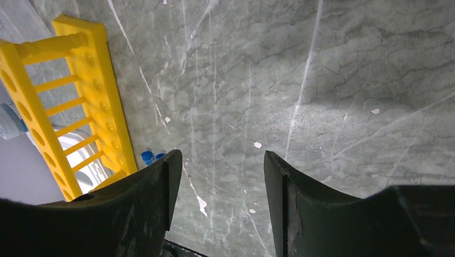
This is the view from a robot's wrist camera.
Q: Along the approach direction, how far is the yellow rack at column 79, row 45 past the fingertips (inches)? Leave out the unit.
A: 5.6
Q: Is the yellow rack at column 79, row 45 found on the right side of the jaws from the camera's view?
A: No.
